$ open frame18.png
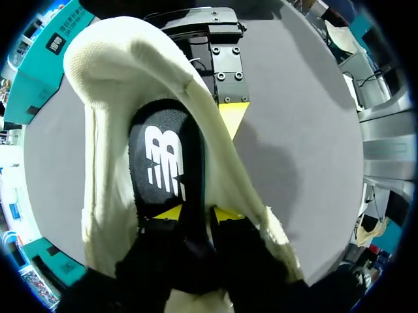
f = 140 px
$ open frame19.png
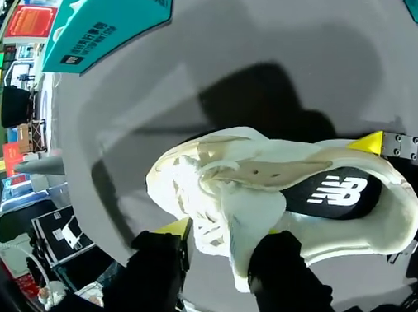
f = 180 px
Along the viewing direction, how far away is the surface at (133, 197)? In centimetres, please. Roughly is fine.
32 cm
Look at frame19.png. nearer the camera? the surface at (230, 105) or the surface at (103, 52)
the surface at (230, 105)
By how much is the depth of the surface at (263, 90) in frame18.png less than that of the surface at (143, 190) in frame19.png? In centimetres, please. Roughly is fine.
17 cm
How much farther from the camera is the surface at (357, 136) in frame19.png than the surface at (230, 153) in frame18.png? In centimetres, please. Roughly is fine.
6 cm
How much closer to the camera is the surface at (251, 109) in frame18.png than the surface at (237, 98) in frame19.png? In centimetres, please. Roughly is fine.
6 cm
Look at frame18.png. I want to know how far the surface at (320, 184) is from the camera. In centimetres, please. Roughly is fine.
13 cm
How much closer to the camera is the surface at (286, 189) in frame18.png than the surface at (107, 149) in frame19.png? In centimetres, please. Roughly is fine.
20 cm
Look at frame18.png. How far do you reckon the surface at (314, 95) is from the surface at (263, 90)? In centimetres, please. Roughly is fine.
9 cm
